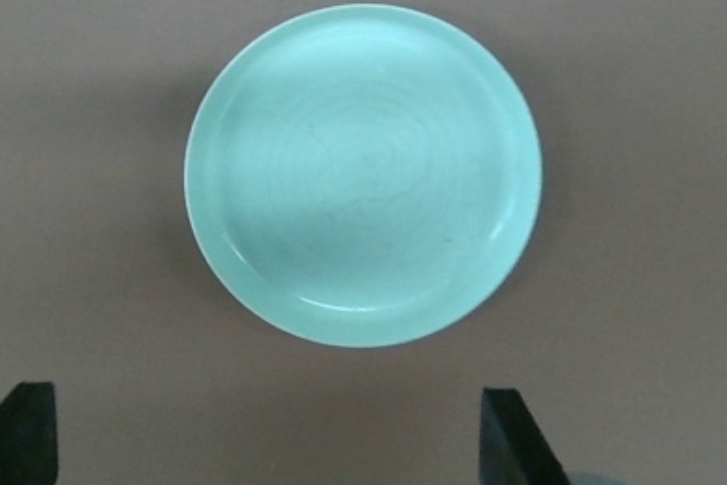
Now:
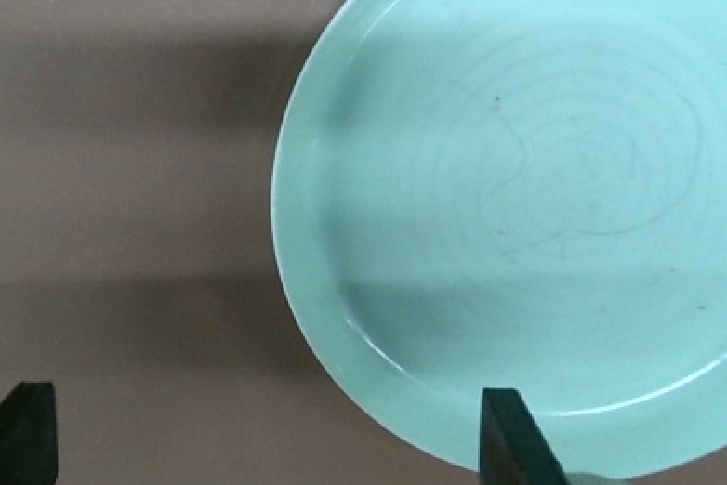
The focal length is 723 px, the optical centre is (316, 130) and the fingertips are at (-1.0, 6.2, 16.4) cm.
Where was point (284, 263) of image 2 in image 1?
[197, 227]
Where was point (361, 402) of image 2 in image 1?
[255, 309]
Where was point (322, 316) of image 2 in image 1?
[222, 256]
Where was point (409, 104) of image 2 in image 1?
[262, 131]
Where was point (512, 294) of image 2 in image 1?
[334, 238]
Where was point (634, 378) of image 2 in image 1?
[413, 284]
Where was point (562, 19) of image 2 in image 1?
[344, 79]
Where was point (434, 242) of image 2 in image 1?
[284, 208]
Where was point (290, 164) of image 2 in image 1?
[196, 169]
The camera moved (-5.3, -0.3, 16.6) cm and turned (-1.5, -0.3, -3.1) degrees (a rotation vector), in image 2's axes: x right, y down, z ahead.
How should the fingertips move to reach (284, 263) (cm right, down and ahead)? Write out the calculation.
In image 1: (197, 227)
Lens distortion: small
With the camera's turn undone = (197, 227) rotated by (1.5, 0.3, 3.1) degrees = (197, 201)
Shift in x = 197 − 284 = -87 px
Pixels from centre = 197 − 316 = -119 px
Depth = (focal length × move right − pixels from centre × move ahead) / shift = (723 × (-5.3) − (-119) × 16.6) / (-87) = (-3831.9 − (-1975.4)) / (-87) = -1856.5 / (-87) = 21.3 cm
Right of the camera = (x − centre x) × depth / focal length = (284 − 316) × 21.3 / 723 = -0.9 cm
Down from the camera = (y − centre y) × depth / focal length = (263 − 130) × 21.3 / 723 = 3.9 cm
Offset = (right, down, depth) − fingertips = (-0.9, 3.9, 21.3) − (-1.0, 6.2, 16.4) = (0.1, -2.3, 4.9) cm
Between the fingers? no
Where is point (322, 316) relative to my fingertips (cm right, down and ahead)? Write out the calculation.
In image 1: (222, 256)
Lens distortion: small
With the camera's turn undone = (222, 256) rotated by (1.5, 0.3, 3.1) degrees = (220, 231)
Shift in x = 220 − 322 = -102 px
Pixels from centre = 220 − 316 = -96 px
Depth = (focal length × move right − pixels from centre × move ahead) / shift = (723 × (-5.3) − (-96) × 16.6) / (-102) = (-3831.9 − (-1593.6)) / (-102) = -2238.3 / (-102) = 21.9 cm
Right of the camera = (x − centre x) × depth / focal length = (322 − 316) × 21.9 / 723 = 0.2 cm
Down from the camera = (y − centre y) × depth / focal length = (316 − 130) × 21.9 / 723 = 5.6 cm
Offset = (right, down, depth) − fingertips = (0.2, 5.6, 21.9) − (-1.0, 6.2, 16.4) = (1.2, -0.6, 5.5) cm
Between the fingers? no
